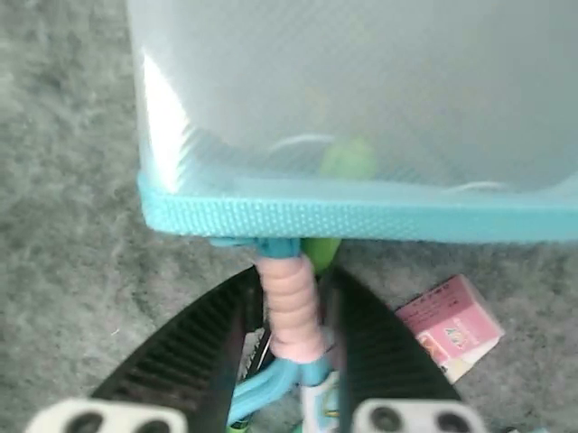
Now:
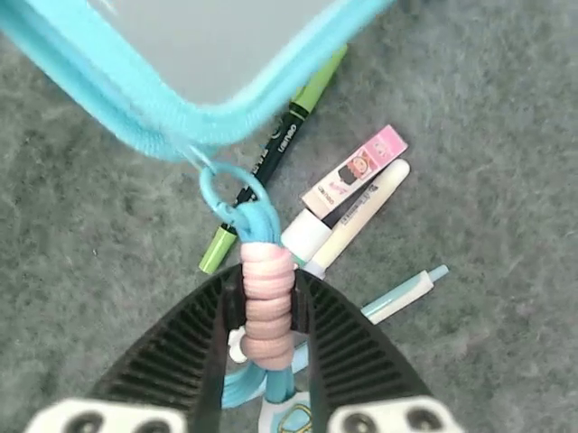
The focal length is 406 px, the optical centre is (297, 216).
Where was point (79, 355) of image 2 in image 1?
out of view
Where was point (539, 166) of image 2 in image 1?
out of view
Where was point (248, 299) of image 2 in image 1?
moved
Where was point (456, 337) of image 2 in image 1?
out of view
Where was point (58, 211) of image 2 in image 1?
[19, 401]
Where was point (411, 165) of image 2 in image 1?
[504, 315]
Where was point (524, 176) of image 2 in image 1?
out of view
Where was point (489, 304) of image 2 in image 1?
out of view
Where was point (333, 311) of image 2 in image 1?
on the gripper
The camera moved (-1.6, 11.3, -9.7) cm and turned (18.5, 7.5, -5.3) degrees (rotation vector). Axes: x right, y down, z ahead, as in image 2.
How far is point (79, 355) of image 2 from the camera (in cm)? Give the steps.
Match in image 1: out of view, so can't triangulate
Depth ≈ 22.6 cm
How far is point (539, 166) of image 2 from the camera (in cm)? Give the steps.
Match in image 1: out of view, so can't triangulate
Depth ≈ 23.3 cm
